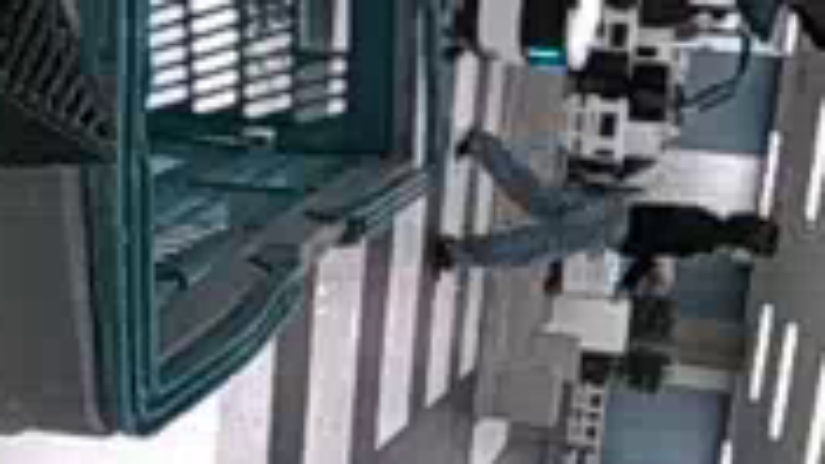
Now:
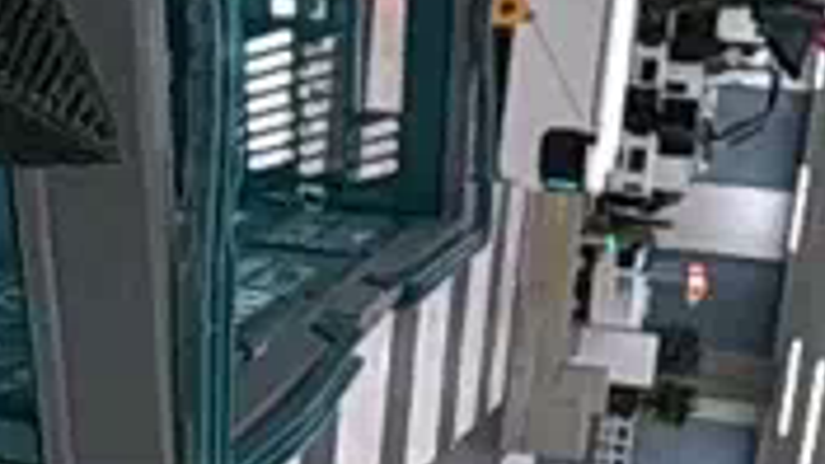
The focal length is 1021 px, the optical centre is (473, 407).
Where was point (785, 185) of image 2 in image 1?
[755, 150]
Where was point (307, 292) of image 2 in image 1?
[246, 226]
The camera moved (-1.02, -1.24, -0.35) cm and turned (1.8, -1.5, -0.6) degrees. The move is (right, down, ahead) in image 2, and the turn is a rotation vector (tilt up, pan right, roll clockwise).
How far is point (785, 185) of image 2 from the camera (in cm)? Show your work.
In image 1: (755, 150)
Lens distortion: small
With the camera's turn undone = (755, 150) rotated by (-1.8, 1.5, 0.6) degrees = (784, 185)
Parallax in x = 784 - 785 = -1 px, too small to triangulate
Depth by eye ≈ 1124.3 cm
